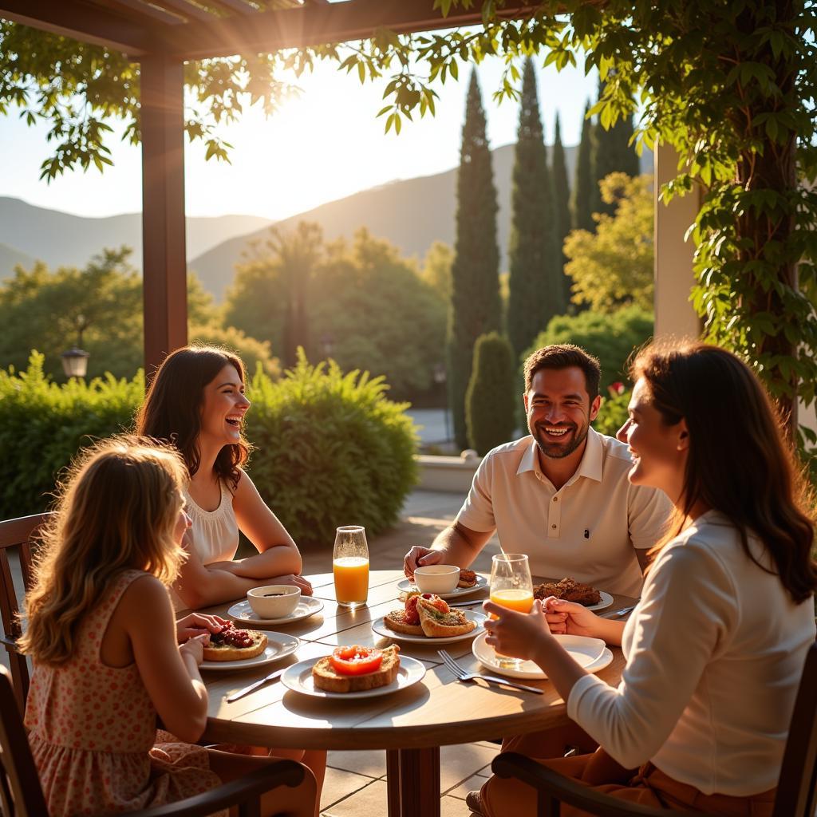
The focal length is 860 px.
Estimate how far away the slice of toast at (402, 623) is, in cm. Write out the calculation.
Edges: (383, 621), (421, 627)
Physical size ≈ 9.2 cm
Size in pixels = sqrt((421 - 383)^2 + (627 - 621)^2) = 38 px
Distance = focal length * physical size / size in pixels = 860 * 9.2 / 38 = 208.2 cm
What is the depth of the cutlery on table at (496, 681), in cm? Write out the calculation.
Edges: (437, 652), (541, 694)
Physical size ≈ 23.3 cm
Size in pixels = sqrt((541 - 437)^2 + (694 - 652)^2) = 112 px
Distance = focal length * physical size / size in pixels = 860 * 23.3 / 112 = 178.9 cm
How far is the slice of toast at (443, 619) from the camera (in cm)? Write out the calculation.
Edges: (419, 623), (476, 623)
Physical size ≈ 13.4 cm
Size in pixels = 476 - 419 = 57 px
Distance = focal length * physical size / size in pixels = 860 * 13.4 / 57 = 202.2 cm
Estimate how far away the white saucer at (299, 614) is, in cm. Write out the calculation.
Edges: (226, 614), (323, 607)
Physical size ≈ 25.7 cm
Size in pixels = sqrt((323 - 226)^2 + (614 - 607)^2) = 97 px
Distance = focal length * physical size / size in pixels = 860 * 25.7 / 97 = 227.9 cm
